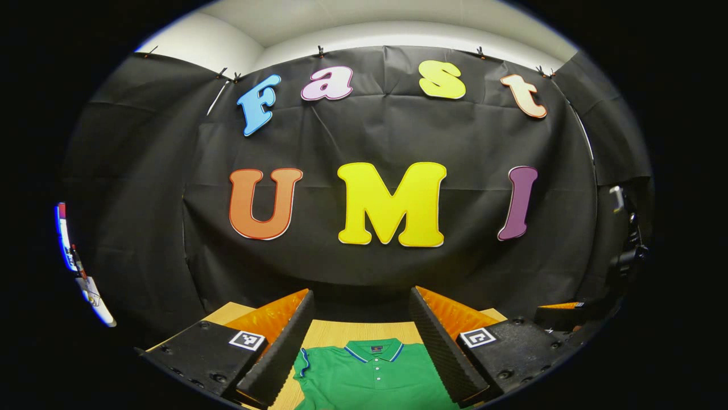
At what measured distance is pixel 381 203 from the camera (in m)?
0.542

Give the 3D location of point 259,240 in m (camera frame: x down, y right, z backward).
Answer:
(0.125, -0.367, -0.559)

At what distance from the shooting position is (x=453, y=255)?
531 mm

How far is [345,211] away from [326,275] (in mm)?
248

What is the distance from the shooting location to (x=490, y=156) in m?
0.505

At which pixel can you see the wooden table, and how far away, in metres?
[364,329], 0.476 metres

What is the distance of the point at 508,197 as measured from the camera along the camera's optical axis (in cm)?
49.4

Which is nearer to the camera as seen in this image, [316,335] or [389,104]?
[316,335]

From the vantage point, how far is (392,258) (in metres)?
0.545

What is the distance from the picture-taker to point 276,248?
0.559 metres

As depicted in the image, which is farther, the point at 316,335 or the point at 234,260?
the point at 234,260

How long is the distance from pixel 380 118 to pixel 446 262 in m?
0.587

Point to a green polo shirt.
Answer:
(372, 376)

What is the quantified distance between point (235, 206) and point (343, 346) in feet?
2.156

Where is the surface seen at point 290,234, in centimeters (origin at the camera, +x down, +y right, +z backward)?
(9.8, -24.0, -56.1)

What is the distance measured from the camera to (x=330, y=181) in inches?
22.26

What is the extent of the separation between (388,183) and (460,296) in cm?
55.2

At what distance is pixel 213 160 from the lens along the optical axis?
21.69 inches
